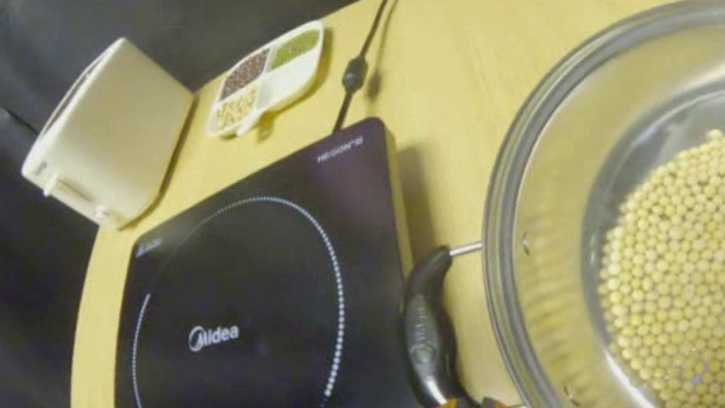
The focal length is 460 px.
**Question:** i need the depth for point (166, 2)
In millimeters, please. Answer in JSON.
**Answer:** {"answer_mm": 483}

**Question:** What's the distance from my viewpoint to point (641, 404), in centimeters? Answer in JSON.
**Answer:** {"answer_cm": 15.5}

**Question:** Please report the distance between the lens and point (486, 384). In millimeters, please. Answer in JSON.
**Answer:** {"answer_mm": 204}

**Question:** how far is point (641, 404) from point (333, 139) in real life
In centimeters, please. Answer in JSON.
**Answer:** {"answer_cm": 24.7}

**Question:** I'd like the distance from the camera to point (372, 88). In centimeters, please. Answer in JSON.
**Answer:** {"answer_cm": 40.1}

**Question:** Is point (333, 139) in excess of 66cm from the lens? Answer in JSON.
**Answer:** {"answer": false}

